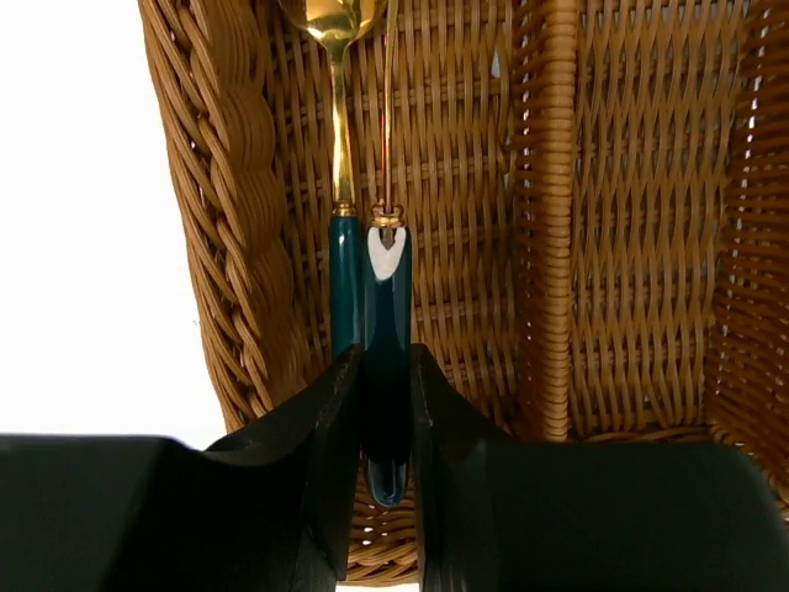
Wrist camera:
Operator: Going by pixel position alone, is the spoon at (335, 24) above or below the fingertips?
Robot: above
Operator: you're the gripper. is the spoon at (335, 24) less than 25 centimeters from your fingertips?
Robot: yes
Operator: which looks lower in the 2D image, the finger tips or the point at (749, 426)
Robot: the point at (749, 426)
